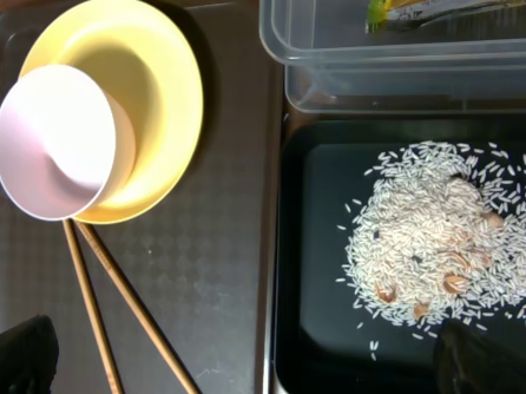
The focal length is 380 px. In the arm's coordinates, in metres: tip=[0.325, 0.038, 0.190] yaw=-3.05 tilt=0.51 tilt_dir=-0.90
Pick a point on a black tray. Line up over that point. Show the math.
Black tray: at (329, 373)
Spot straight below the gripper: (320, 255)
Error right in the image ≈ 0.007 m
Error up in the image ≈ -0.087 m
Image right, in the arm's axes = (cos(yaw), sin(yaw)) = (cos(-3.05), sin(-3.05)) = (-0.996, -0.091)
Image up, in the arm's axes = (-sin(yaw), cos(yaw)) = (0.091, -0.996)
Move = error right × image right + error up × image up = 0.007 × (-0.996, -0.091) + (-0.087) × (0.091, -0.996) = (-0.015, 0.086) m
Target = tip + move = (0.325, 0.038) + (-0.015, 0.086) = (0.310, 0.124) m
Length of the move = √((-0.015)² + 0.086²) = 0.087 m
Lined up to begin with (within 0.02 m)? 0.087 ≥ 0.02, so no
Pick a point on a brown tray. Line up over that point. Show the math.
Brown tray: at (192, 249)
Spot straight below the gripper: (320, 255)
Error right in the image ≈ -0.103 m
Error up in the image ≈ 0.000 m
Image right, in the arm's axes = (cos(yaw), sin(yaw)) = (cos(-3.05), sin(-3.05)) = (-0.996, -0.091)
Image up, in the arm's axes = (-sin(yaw), cos(yaw)) = (0.091, -0.996)
Move = error right × image right + error up × image up = -0.103 × (-0.996, -0.091) + 0.000 × (0.091, -0.996) = (0.103, 0.009) m
Target = tip + move = (0.325, 0.038) + (0.103, 0.009) = (0.428, 0.047) m
Length of the move = √(0.103² + 0.009²) = 0.103 m
Lined up to begin with (within 0.02 m)? 0.103 ≥ 0.02, so no
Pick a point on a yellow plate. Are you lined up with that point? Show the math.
Yellow plate: at (111, 37)
Spot straight below the gripper: (320, 255)
Error right in the image ≈ -0.175 m
Error up in the image ≈ 0.181 m
Image right, in the arm's axes = (cos(yaw), sin(yaw)) = (cos(-3.05), sin(-3.05)) = (-0.996, -0.091)
Image up, in the arm's axes = (-sin(yaw), cos(yaw)) = (0.091, -0.996)
Move = error right × image right + error up × image up = -0.175 × (-0.996, -0.091) + 0.181 × (0.091, -0.996) = (0.191, -0.164) m
Target = tip + move = (0.325, 0.038) + (0.191, -0.164) = (0.516, -0.126) m
Length of the move = √(0.191² + (-0.164)²) = 0.252 m
Lined up (within 0.02 m)? 0.252 ≥ 0.02, so no
